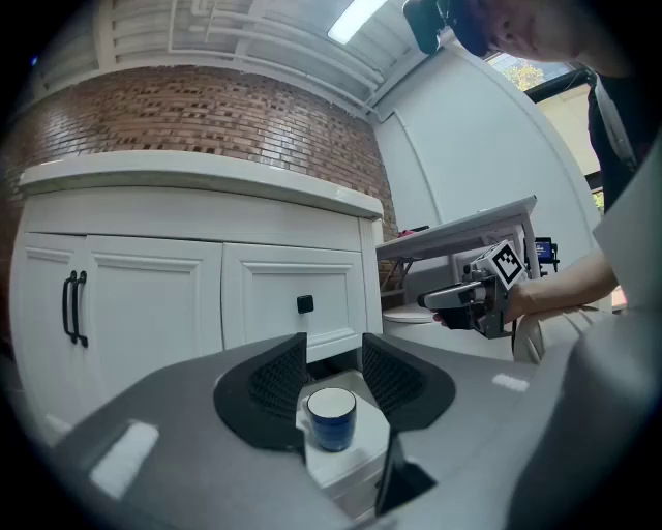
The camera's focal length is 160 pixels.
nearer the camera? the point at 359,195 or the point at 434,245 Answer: The point at 359,195.
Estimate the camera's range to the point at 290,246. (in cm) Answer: Close to 28.7 cm.
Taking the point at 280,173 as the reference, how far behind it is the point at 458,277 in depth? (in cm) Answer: Depth difference is 66.8 cm.
